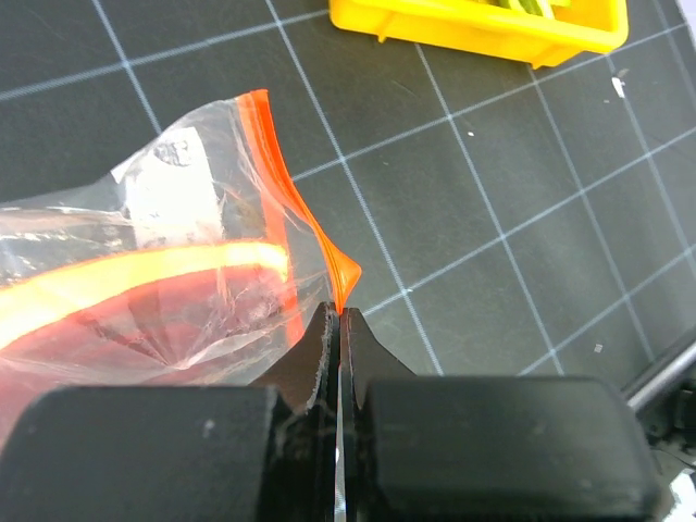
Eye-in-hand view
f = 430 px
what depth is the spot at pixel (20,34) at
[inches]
roughly 9.8in
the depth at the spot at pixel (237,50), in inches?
roughly 11.5in
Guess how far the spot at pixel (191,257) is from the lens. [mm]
roughly 242mm
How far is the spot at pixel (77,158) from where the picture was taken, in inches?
roughly 10.0in
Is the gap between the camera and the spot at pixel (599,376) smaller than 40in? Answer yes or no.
yes
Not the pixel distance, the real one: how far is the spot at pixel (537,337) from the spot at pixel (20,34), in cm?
roughly 42.0cm
